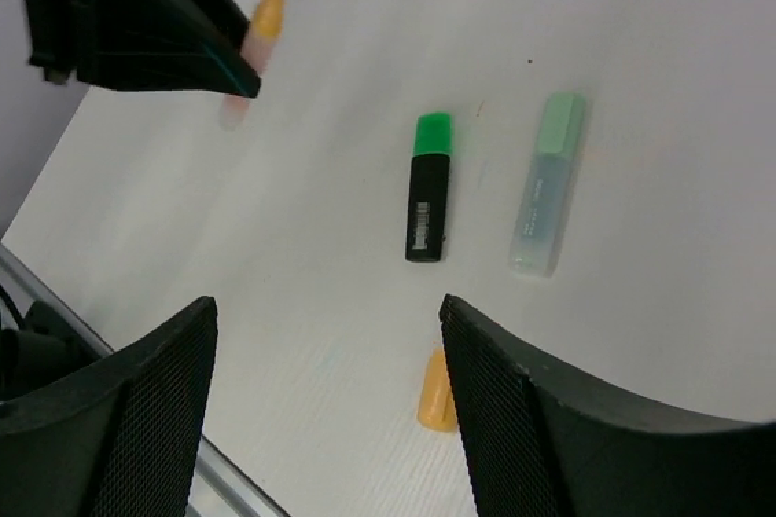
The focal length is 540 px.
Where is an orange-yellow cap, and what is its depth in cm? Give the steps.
Pixel: (436, 413)
Edge pixels: (437, 349), (437, 429)
Size in the image = 429 - 349 = 80 px
Physical size ~ 4.4 cm
Depth = focal length * physical size / size in the image = 540 * 4.4 / 80 = 29.7 cm
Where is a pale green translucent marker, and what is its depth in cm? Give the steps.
Pixel: (543, 219)
Edge pixels: (528, 179), (569, 188)
Size in the image = sqrt((569 - 528)**2 + (188 - 179)**2) = 42 px
Physical size ~ 2.4 cm
Depth = focal length * physical size / size in the image = 540 * 2.4 / 42 = 30.9 cm
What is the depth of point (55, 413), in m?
0.074
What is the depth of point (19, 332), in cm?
45.8
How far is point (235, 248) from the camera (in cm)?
45.0
